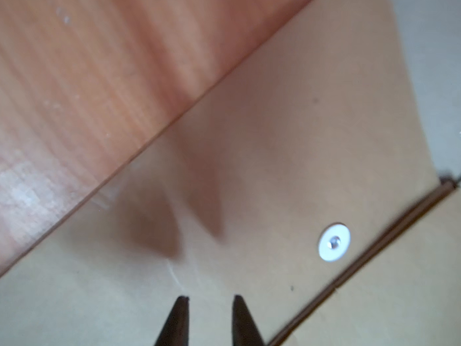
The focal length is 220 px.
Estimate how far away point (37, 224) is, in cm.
9.0
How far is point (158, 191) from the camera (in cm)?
10.0
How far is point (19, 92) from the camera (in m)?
0.079
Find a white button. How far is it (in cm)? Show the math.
Location: (334, 241)
Endpoints: (323, 259), (344, 225)
Size in the image = √((344 − 323)² + (259 − 225)²) = 40 px
Physical size ≈ 2.4 cm
Depth = focal length × physical size / size in the image = 220 × 2.4 / 40 = 13.2 cm
